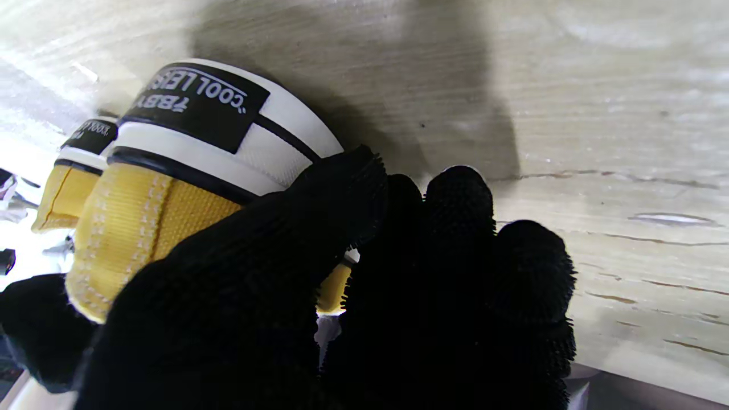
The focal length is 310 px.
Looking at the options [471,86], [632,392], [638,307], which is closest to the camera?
[471,86]

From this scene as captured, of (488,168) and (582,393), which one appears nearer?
(488,168)

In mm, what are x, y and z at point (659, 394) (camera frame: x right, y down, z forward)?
(333, 194, 334)

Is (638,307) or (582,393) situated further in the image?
(582,393)

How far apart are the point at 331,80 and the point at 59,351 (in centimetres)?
25.0

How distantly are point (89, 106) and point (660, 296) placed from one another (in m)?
0.315

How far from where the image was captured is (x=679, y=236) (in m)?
0.096

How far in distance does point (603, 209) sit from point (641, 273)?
5.5cm

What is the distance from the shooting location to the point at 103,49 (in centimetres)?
11.6

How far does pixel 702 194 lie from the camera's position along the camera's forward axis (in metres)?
0.078

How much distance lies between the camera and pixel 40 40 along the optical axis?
4.97 inches

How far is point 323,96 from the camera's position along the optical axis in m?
0.099

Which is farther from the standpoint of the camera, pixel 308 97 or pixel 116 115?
pixel 116 115

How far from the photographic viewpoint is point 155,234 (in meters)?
0.091

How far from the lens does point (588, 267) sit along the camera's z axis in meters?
0.140

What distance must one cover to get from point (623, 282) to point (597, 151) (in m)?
0.099

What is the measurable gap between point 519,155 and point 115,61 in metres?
0.152

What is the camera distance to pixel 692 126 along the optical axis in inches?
2.46

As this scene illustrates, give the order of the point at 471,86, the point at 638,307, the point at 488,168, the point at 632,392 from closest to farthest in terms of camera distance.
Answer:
the point at 471,86, the point at 488,168, the point at 638,307, the point at 632,392

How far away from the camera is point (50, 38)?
0.123 m

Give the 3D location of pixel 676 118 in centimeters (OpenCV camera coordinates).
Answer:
(6.5, -2.0, 6.2)

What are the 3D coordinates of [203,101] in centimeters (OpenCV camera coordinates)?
(-4.4, -3.3, 8.9)

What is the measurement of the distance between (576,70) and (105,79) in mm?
179
